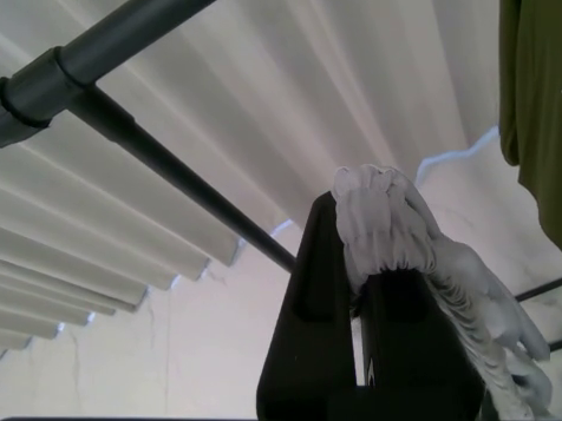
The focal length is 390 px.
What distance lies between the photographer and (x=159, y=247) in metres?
1.47

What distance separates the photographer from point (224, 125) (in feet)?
3.55

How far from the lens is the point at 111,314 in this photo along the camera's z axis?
180.6cm

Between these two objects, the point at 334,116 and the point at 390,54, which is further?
the point at 334,116

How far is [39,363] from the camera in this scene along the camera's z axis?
1895 millimetres

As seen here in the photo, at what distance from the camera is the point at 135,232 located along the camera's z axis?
1.38 meters

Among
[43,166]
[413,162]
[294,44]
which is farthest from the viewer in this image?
[413,162]

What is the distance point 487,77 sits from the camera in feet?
3.56

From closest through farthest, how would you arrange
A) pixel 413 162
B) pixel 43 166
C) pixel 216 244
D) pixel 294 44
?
pixel 294 44, pixel 43 166, pixel 413 162, pixel 216 244

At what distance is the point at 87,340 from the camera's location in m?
1.81

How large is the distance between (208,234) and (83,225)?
1.369ft

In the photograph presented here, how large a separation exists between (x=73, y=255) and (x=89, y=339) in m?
0.60

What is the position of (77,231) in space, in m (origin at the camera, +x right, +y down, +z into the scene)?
(-0.680, 0.072, 1.334)

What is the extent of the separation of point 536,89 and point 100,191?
3.651 feet

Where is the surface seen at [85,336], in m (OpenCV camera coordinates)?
(-0.897, 0.585, 1.827)

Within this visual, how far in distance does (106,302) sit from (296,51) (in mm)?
1337

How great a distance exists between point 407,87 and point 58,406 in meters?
1.89

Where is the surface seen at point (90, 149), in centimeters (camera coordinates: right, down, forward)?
(-52.4, -16.9, 109.9)

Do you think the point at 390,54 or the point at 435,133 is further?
the point at 435,133

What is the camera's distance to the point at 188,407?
139.1 cm

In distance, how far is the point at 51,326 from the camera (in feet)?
6.17

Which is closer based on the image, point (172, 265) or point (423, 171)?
point (423, 171)

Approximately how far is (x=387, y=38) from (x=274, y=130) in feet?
1.33
